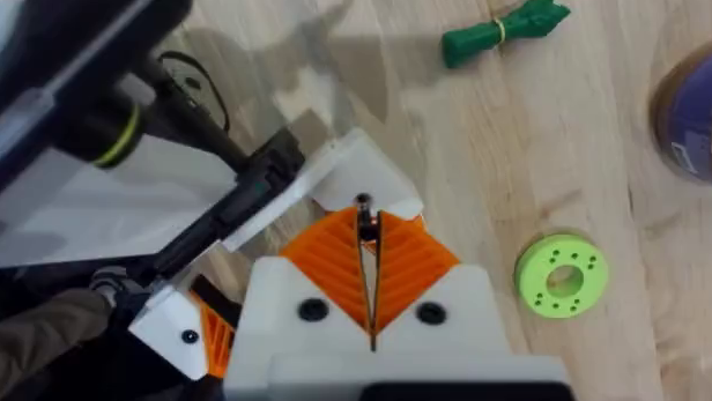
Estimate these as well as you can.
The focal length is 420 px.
Question: Checking: how far is the surface at column 45, row 329 from my camera right now, in centimeters? Leave out the unit.
Answer: 103.4

Question: how far away is the surface at column 19, row 357 from the camera in this shot
Answer in centimeters. Leave out the unit.
Answer: 96.2

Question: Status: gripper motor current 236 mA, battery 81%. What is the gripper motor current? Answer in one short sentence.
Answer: The gripper motor current is 236 mA.

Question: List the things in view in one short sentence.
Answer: There are white and orange grippers, a light green ring with small holes, a dark green bundle with a band around it, and part of a purple container on a wooden surface.

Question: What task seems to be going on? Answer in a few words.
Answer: Handling objects on a table with grippers

Question: Does the surface at column 633, row 140 appear deeper in the image than the surface at column 46, row 16?
Answer: yes

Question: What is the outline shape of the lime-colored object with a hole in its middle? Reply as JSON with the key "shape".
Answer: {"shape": "round"}

Question: Depth-wise, which is further back, the spot at pixel column 495, row 31 or the surface at column 130, row 136?
Answer: spot at pixel column 495, row 31

